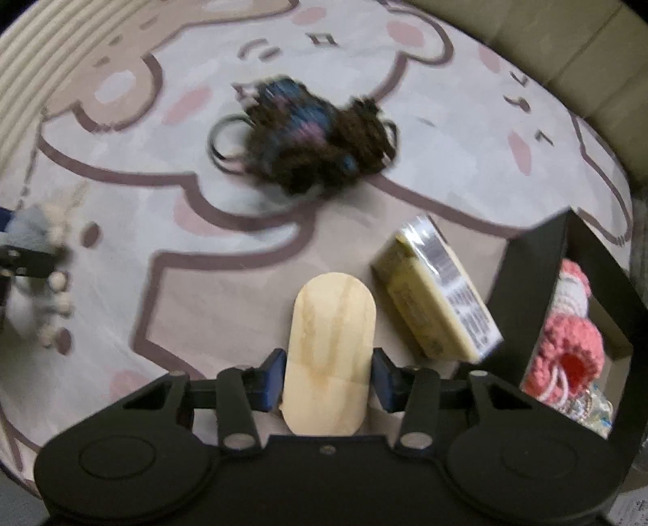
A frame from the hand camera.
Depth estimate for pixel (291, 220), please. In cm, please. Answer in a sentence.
From the viewpoint of this photo, pixel (291, 220) is 18.3 centimetres away.
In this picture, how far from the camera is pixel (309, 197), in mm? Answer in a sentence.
The estimated depth of pixel (309, 197) from the camera is 186 millimetres.
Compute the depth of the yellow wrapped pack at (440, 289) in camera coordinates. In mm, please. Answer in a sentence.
The depth of the yellow wrapped pack at (440, 289) is 131 millimetres.
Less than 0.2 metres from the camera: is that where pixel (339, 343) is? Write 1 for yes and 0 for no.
1
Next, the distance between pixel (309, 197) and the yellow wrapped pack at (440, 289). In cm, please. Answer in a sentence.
The actual distance between pixel (309, 197) and the yellow wrapped pack at (440, 289) is close to 10.2 centimetres.
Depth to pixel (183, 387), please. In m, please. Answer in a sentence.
Seen from the camera, pixel (183, 387) lies at a depth of 0.077 metres.
